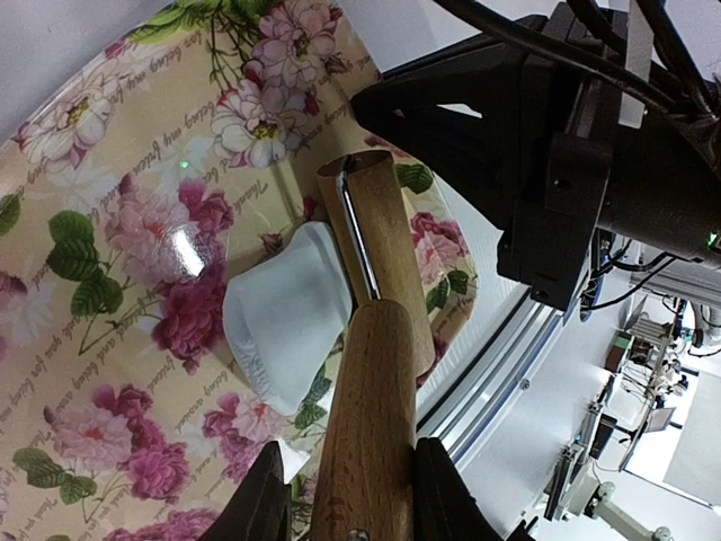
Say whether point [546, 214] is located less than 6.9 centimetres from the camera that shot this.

No.

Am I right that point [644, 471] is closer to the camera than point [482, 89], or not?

No.

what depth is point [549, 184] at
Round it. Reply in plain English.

The camera is 8 centimetres from point [549, 184].

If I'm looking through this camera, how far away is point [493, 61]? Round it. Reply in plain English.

Maybe 9 centimetres.

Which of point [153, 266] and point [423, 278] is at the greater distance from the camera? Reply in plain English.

Point [423, 278], it's more distant.

